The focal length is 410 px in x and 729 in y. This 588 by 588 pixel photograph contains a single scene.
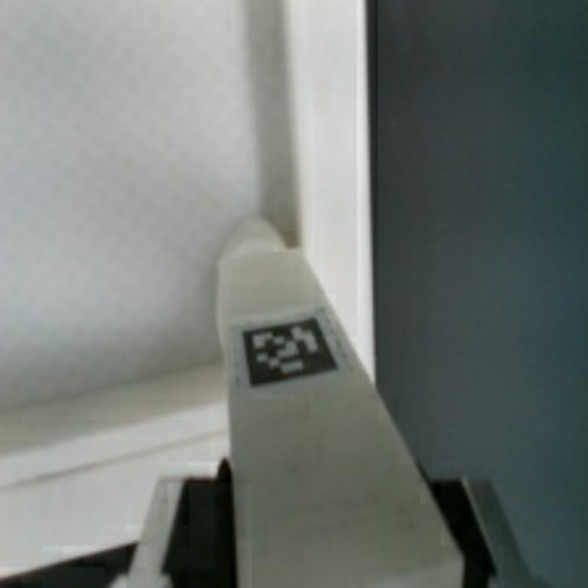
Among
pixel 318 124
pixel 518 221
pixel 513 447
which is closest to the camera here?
pixel 318 124

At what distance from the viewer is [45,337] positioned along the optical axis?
178 mm

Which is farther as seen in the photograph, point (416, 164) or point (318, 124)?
point (416, 164)

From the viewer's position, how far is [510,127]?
0.645 feet

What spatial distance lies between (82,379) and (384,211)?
14.2 cm

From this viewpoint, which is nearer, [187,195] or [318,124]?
[318,124]

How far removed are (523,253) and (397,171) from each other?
7.2 cm

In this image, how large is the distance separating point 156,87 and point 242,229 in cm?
4.7

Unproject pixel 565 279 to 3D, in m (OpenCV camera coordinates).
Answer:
(0.138, -0.003, 0.214)

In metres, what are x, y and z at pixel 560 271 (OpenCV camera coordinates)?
(0.134, -0.005, 0.213)

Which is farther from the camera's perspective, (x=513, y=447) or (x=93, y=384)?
(x=513, y=447)

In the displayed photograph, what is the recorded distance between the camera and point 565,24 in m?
0.193

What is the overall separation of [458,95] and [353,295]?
75mm

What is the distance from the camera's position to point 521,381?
0.220 metres

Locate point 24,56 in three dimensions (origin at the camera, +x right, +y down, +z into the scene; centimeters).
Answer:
(-10.6, -5.1, 16.1)

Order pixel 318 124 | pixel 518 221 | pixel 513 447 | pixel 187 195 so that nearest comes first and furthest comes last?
pixel 318 124 < pixel 187 195 < pixel 518 221 < pixel 513 447

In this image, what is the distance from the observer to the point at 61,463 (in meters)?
0.162

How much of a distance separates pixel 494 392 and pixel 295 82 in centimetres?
14.3

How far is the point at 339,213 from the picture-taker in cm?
16.2

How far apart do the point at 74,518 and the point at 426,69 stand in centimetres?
18.1

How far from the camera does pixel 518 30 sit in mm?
190

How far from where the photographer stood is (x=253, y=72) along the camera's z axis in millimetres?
174

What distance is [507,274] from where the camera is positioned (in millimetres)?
209
